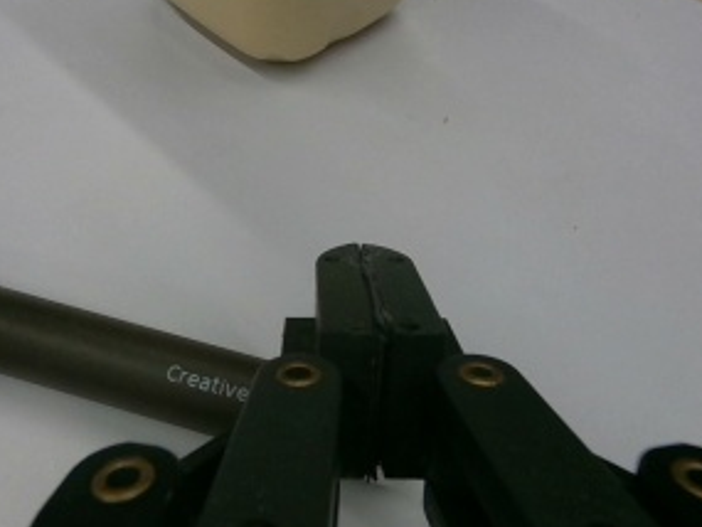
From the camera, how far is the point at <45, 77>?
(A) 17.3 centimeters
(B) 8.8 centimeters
A
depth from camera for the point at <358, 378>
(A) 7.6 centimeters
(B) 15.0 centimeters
A
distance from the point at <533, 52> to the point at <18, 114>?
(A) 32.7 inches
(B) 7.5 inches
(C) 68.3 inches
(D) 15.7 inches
B
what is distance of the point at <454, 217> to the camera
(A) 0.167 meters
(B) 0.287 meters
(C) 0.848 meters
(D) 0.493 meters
A
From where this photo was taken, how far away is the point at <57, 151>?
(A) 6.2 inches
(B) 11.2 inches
A
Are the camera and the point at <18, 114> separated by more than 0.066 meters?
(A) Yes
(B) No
A
